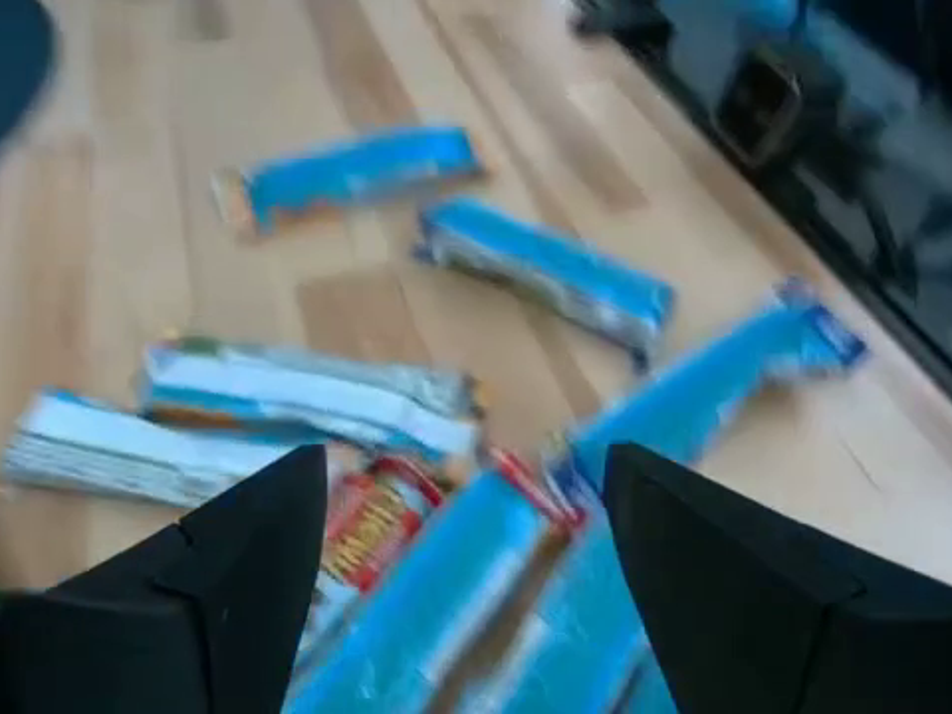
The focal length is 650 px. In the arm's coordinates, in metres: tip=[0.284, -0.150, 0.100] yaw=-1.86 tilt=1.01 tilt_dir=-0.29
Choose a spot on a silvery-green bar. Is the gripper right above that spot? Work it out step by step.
Silvery-green bar: at (300, 387)
Where the gripper would land: (445, 629)
Offset right in the image ≈ -0.050 m
Offset up in the image ≈ 0.082 m
Image right, in the arm's axes = (cos(yaw), sin(yaw)) = (cos(-1.86), sin(-1.86)) = (-0.285, -0.958)
Image up, in the arm's axes = (-sin(yaw), cos(yaw)) = (0.958, -0.285)
Move = offset right × image right + offset up × image up = -0.050 × (-0.285, -0.958) + 0.082 × (0.958, -0.285) = (0.093, 0.025) m
New position = tip + move = (0.284, -0.150) + (0.093, 0.025) = (0.377, -0.125) m
Distance to move = √(0.093² + 0.025²) = 0.096 m
Lined up (within 0.02 m)? 0.096 ≥ 0.02, so no
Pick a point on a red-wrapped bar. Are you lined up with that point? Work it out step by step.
Red-wrapped bar: at (375, 520)
Where the gripper would land: (445, 629)
Offset right in the image ≈ -0.021 m
Offset up in the image ≈ 0.033 m
Image right, in the arm's axes = (cos(yaw), sin(yaw)) = (cos(-1.86), sin(-1.86)) = (-0.285, -0.958)
Image up, in the arm's axes = (-sin(yaw), cos(yaw)) = (0.958, -0.285)
Move = offset right × image right + offset up × image up = -0.021 × (-0.285, -0.958) + 0.033 × (0.958, -0.285) = (0.038, 0.011) m
New position = tip + move = (0.284, -0.150) + (0.038, 0.011) = (0.322, -0.139) m
Distance to move = √(0.038² + 0.011²) = 0.040 m
Lined up (within 0.02 m)? 0.040 ≥ 0.02, so no
